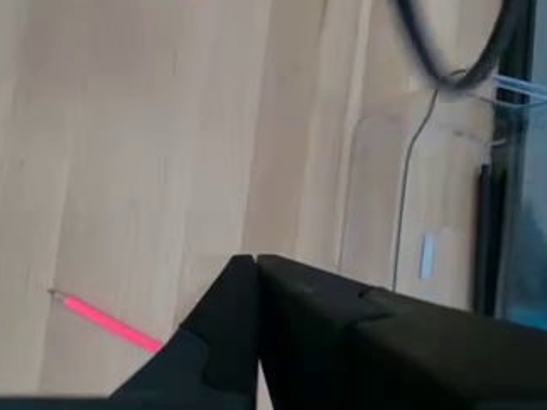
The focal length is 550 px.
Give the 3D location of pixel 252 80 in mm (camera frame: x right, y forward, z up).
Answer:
(-18, 453, 103)

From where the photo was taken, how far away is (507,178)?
0.554 m

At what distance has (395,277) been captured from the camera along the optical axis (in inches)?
20.15

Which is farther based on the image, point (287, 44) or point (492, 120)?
point (492, 120)

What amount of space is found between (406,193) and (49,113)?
12.49 inches

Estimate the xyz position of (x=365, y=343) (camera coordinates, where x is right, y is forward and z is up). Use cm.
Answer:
(1.0, 6.4, -1.6)

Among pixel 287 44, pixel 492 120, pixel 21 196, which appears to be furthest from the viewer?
pixel 492 120

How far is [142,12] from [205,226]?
175mm

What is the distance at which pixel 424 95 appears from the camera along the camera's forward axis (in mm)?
529

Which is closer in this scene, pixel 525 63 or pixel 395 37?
pixel 395 37

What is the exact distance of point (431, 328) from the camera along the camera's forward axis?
65mm

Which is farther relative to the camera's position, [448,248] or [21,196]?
[448,248]

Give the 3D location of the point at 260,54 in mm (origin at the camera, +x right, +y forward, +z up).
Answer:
(-12, 456, 125)

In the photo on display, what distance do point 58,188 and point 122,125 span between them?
0.068 m

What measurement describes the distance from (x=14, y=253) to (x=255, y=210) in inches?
7.50

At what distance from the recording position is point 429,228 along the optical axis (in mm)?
529

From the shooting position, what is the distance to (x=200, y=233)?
43.1 cm

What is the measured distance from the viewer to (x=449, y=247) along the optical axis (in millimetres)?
538

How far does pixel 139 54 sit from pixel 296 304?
0.369m

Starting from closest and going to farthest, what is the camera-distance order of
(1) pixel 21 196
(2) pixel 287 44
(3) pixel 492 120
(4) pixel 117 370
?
(1) pixel 21 196 < (4) pixel 117 370 < (2) pixel 287 44 < (3) pixel 492 120

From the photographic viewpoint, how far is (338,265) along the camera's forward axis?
0.487 meters

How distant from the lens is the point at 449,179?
1.771ft

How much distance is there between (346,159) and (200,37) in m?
0.164
